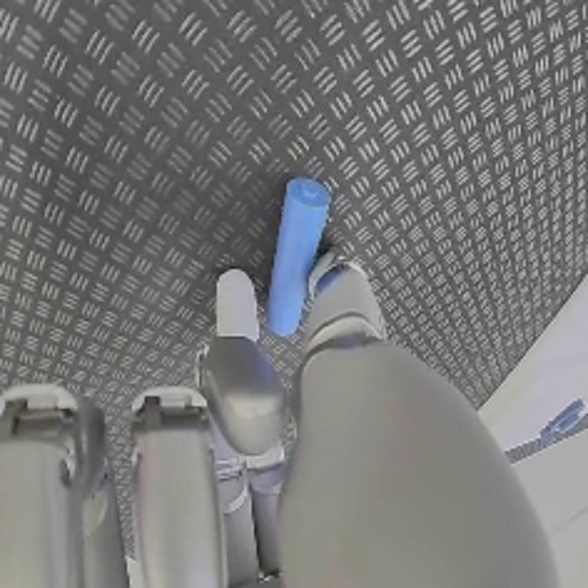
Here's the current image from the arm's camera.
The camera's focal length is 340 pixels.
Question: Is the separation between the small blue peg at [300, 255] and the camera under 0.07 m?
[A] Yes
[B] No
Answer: B

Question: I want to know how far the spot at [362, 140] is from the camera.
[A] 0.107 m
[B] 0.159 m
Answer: A

